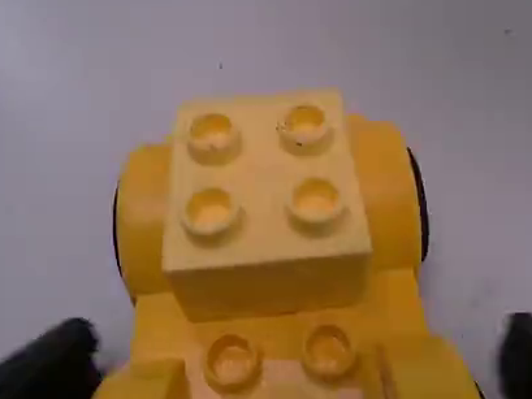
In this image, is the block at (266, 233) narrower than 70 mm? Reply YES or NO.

YES

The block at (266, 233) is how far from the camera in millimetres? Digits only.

77

